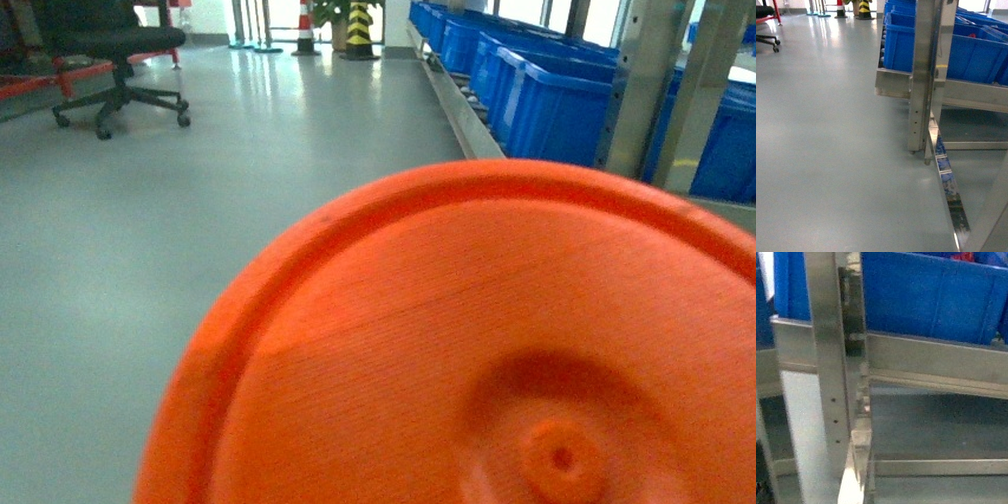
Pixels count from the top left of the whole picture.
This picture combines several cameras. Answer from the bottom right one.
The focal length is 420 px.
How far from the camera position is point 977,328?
0.860m

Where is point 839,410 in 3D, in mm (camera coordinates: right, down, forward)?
(-84, 65, 828)

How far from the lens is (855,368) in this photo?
2.363ft

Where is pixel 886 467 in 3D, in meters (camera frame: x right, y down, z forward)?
(0.010, 0.197, 0.903)

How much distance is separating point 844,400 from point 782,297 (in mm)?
240

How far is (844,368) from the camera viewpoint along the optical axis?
30.93 inches

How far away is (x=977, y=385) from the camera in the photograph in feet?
2.858

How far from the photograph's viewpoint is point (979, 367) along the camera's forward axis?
2.786ft

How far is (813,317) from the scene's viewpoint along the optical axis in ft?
2.413

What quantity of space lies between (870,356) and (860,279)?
0.225 meters

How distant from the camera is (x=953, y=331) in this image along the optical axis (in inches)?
34.00

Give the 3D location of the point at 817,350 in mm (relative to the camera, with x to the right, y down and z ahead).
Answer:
(-117, -49, 768)

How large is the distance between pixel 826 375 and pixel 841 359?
43mm

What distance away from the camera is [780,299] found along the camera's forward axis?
84.9 centimetres

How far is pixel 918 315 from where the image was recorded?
2.779 feet
